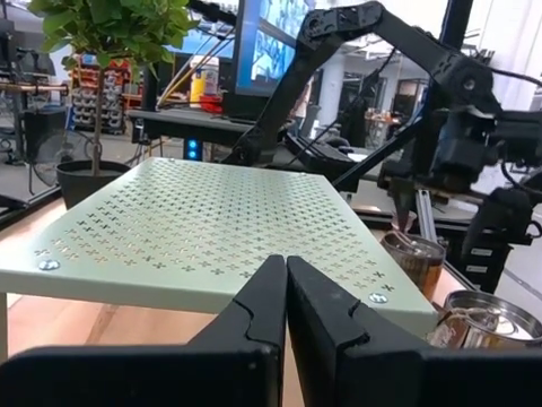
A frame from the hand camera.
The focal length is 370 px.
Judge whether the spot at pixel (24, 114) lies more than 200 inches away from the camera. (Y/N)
N
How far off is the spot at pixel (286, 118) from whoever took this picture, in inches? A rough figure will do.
~28 inches
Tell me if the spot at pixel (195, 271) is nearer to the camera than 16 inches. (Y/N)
Y
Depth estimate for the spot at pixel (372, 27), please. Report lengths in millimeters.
~597 millimeters
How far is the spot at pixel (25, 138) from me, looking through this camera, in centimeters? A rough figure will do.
~327 centimeters
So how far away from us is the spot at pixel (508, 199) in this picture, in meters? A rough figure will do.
~0.50 meters
